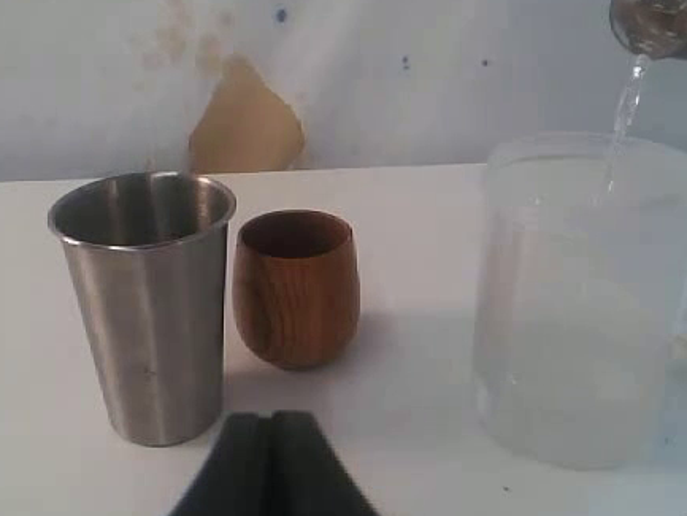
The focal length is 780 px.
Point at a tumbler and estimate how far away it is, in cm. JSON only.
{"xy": [148, 308], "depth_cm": 35.0}
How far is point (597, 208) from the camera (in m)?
0.33
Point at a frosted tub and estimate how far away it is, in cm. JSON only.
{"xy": [583, 299], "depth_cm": 33.3}
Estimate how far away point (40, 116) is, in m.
0.73
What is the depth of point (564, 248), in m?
0.32
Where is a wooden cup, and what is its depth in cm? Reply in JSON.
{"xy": [295, 286], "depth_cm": 42.9}
